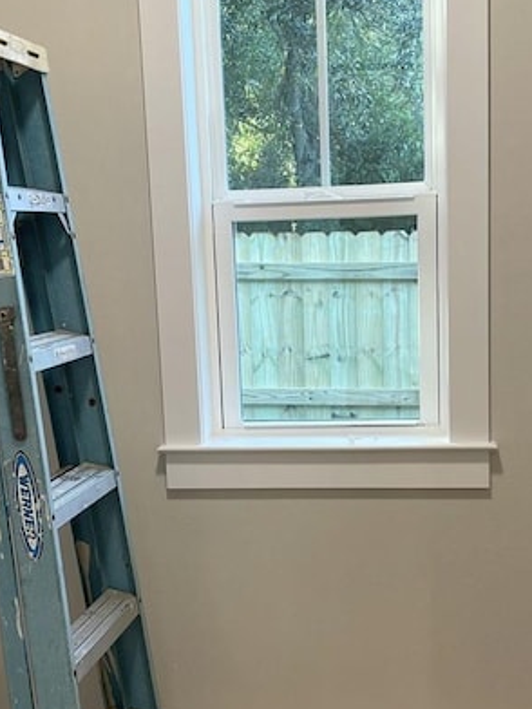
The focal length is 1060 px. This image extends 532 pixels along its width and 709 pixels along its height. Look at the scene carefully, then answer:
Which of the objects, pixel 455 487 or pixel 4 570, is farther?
pixel 455 487

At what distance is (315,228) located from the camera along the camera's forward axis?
2.50 meters

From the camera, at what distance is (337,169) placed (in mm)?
2494

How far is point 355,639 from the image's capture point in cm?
246

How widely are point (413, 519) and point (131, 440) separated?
0.69 meters

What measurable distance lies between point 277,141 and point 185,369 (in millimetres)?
574

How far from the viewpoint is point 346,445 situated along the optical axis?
240 centimetres

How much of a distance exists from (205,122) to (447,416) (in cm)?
88

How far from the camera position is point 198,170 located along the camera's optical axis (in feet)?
8.05

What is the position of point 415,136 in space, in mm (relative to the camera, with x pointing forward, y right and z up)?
(2459, 342, 495)

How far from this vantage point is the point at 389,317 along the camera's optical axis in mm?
2492

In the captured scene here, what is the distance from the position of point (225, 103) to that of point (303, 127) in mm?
194

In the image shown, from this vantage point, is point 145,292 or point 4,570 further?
point 145,292

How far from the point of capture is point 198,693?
2.53 meters

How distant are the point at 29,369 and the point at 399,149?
1026 mm

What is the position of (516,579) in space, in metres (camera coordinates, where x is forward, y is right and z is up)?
(2.39, 0.57, -0.52)

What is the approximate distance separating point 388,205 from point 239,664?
3.74ft

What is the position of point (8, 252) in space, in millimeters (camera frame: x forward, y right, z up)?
(1956, -469, 184)

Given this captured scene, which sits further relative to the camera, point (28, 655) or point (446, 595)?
point (446, 595)

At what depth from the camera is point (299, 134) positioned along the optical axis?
250 cm

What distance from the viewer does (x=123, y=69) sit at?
7.90ft
